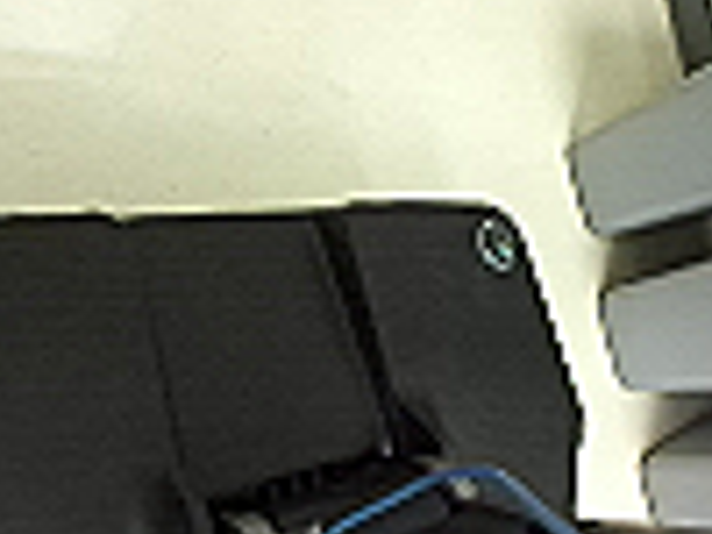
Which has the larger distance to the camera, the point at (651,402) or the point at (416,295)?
point at (651,402)

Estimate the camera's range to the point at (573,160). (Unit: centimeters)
121.8

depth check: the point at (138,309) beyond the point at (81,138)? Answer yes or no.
No

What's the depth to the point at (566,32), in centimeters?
131.7

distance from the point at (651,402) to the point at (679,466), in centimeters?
12.6

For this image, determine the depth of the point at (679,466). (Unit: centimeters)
114.6

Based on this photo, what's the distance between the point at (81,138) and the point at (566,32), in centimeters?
97.6

